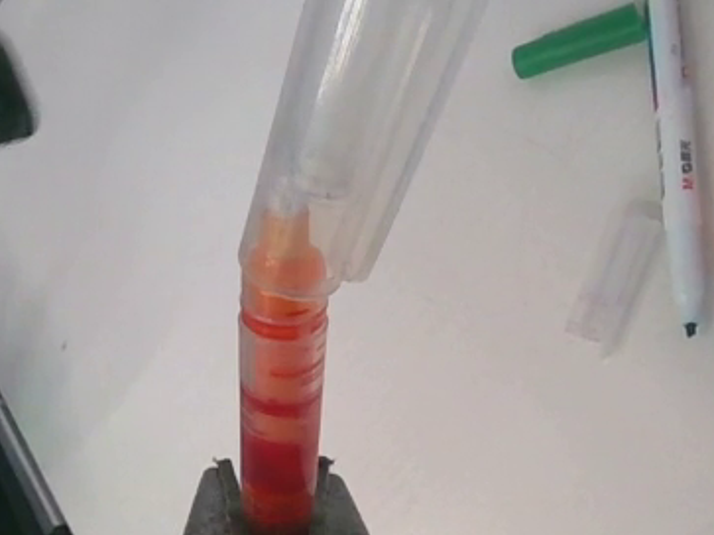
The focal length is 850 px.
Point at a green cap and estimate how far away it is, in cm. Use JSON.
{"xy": [614, 30], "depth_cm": 26.4}
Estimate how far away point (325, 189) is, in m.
0.080
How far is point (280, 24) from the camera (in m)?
0.366
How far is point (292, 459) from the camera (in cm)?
10.4
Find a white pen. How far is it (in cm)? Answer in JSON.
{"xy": [671, 85], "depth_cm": 24.9}
